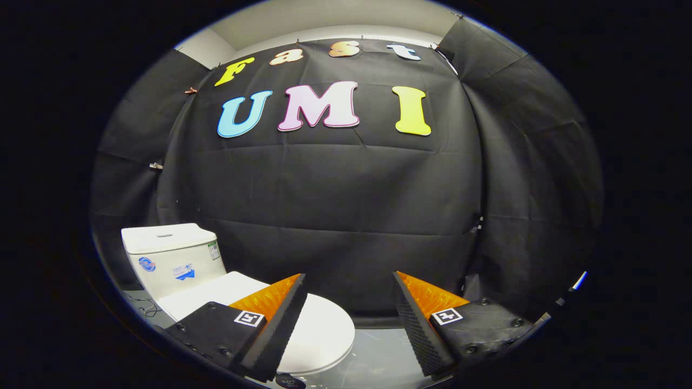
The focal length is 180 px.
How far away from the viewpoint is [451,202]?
0.650m

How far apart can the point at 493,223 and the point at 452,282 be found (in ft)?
1.205

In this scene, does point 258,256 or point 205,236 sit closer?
point 205,236

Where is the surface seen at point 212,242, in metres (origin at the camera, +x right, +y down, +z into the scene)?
(-0.464, 0.160, 0.452)

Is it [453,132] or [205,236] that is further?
[453,132]

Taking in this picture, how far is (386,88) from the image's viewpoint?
651 millimetres

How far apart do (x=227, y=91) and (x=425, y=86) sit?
1.152m

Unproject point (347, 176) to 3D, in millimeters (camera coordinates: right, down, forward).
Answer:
(-8, -109, 662)

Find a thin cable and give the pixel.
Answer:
(148, 311)

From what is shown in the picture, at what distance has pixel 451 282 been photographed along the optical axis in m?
0.653

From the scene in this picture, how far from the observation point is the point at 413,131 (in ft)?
2.148

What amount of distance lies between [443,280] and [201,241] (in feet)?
3.154

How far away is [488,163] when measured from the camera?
0.611m

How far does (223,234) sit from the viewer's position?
0.666 meters

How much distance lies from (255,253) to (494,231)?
1038mm

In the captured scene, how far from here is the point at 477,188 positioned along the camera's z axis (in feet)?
2.125

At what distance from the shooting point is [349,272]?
0.660 metres
